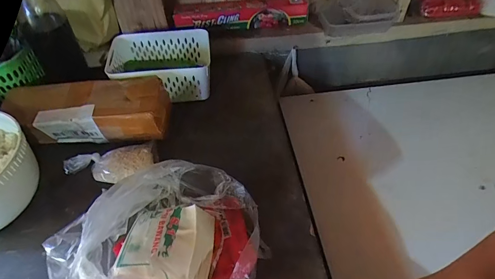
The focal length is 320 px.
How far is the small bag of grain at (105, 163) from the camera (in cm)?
55.7
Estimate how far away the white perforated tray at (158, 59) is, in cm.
71.0
